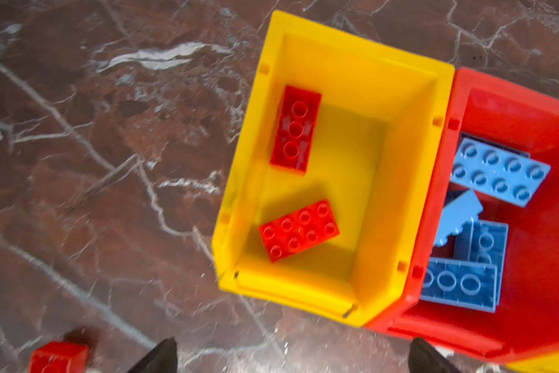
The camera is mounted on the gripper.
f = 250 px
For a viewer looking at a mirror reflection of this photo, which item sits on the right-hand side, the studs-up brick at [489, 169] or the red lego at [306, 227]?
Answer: the red lego
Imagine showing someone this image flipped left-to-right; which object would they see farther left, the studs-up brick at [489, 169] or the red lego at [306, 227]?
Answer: the studs-up brick
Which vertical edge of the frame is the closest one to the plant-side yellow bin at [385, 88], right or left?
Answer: right
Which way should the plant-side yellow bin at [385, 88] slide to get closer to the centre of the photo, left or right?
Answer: left
